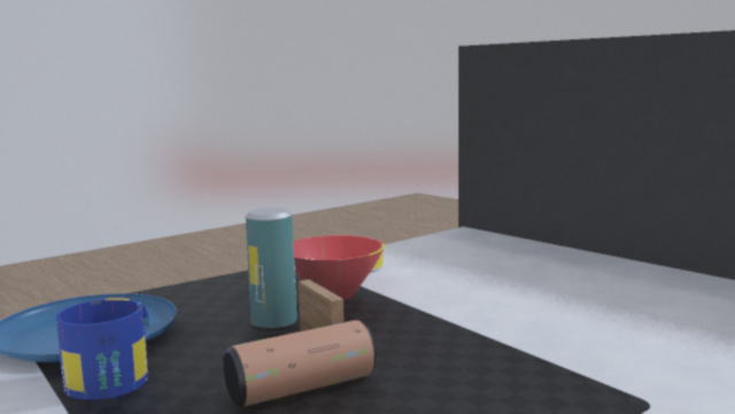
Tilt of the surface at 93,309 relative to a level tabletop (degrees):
90
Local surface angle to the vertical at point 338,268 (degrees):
28
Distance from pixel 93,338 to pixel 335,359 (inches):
8.6
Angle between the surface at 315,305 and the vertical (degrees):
0
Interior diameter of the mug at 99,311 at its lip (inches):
2.8
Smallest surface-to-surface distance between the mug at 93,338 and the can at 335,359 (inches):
3.5
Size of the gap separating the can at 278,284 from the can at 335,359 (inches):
5.0
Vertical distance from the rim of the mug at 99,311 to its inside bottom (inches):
2.7
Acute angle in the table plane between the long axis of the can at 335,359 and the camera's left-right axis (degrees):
29
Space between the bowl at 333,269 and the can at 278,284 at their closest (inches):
1.1
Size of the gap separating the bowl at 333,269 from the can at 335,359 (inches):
6.5
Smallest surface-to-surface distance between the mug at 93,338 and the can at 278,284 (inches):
4.8
